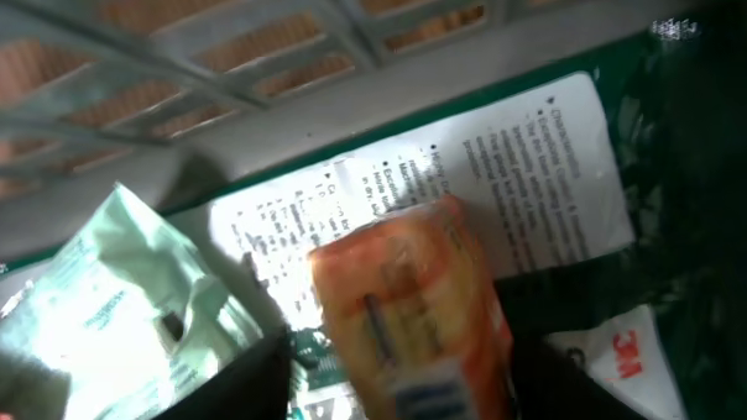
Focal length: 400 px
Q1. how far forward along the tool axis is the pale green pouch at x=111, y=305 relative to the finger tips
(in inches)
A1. Looks like 0.8 in.

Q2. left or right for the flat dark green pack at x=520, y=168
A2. Should be right.

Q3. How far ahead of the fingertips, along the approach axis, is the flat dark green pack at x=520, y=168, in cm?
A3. About 3.8 cm, forward only.

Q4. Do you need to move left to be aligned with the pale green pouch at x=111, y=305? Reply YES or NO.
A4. YES.

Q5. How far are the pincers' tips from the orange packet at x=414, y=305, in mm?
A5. About 30 mm from the orange packet at x=414, y=305.

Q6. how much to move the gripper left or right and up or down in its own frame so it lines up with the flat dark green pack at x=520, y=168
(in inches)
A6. Move the gripper 1.4 in to the right and 1.2 in up.

